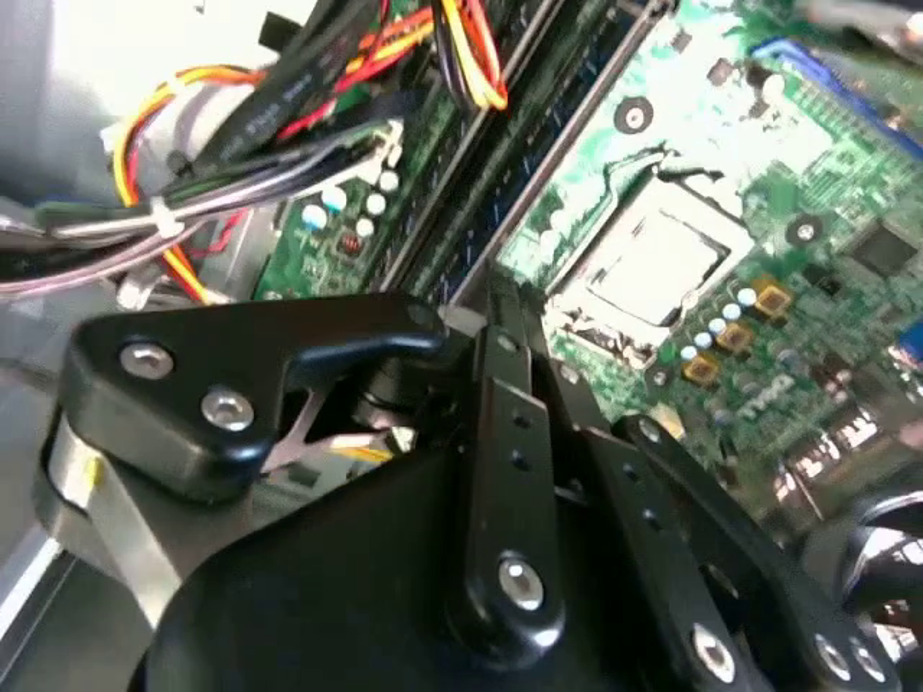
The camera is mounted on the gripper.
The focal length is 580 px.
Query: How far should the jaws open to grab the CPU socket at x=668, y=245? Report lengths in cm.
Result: 6.4
